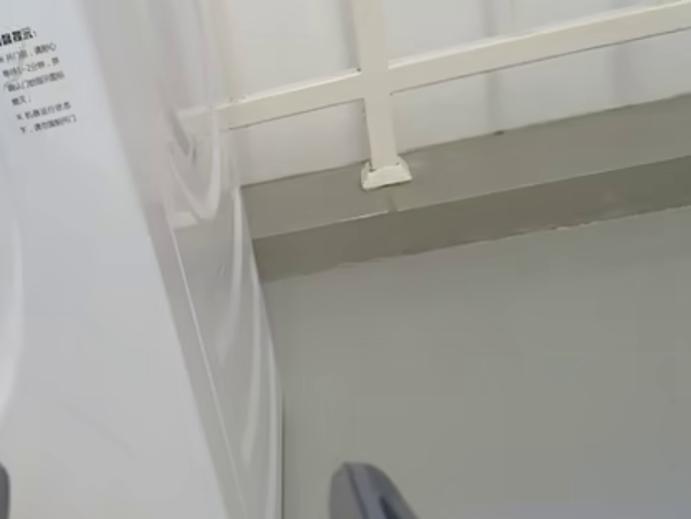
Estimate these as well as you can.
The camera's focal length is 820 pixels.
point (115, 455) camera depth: 45 centimeters
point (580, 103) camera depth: 134 centimeters
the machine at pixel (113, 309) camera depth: 41 centimeters
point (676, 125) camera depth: 130 centimeters
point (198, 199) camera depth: 53 centimeters
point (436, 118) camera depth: 132 centimeters
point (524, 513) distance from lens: 73 centimeters
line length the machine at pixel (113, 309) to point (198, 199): 14 centimeters
